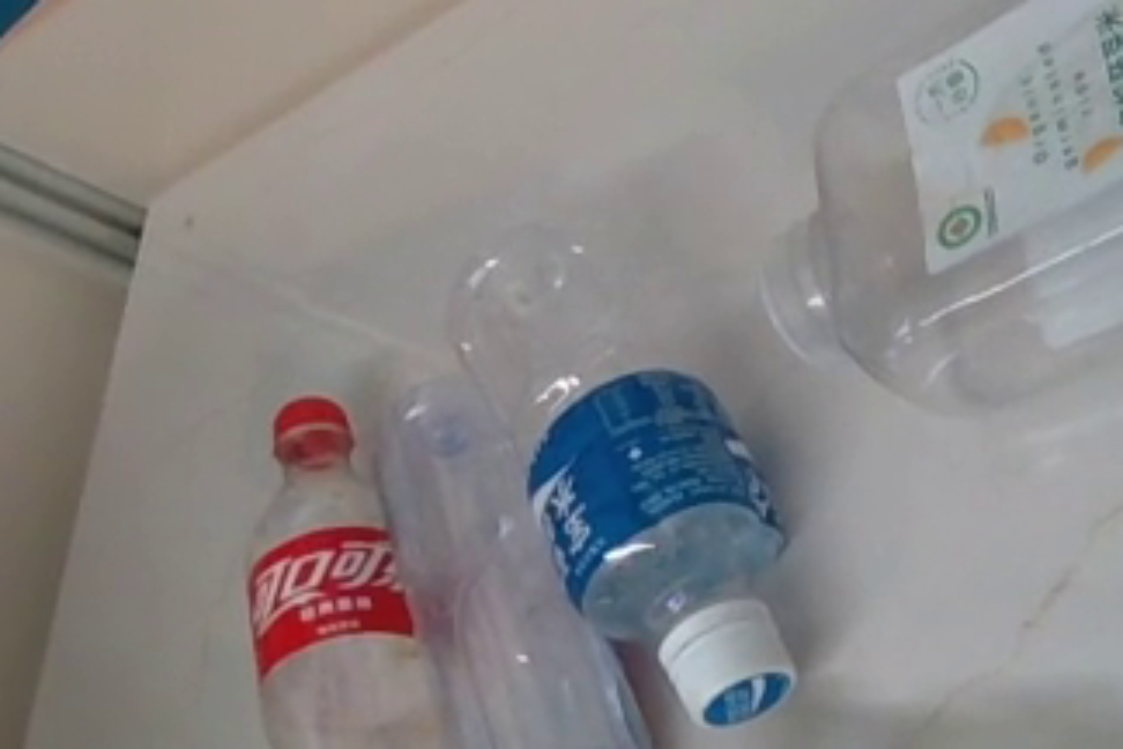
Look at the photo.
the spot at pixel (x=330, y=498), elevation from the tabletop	4.4 cm
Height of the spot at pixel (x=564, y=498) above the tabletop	5.9 cm
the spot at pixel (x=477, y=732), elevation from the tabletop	4.7 cm
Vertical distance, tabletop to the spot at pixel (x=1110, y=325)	1.7 cm
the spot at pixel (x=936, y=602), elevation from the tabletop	0.0 cm
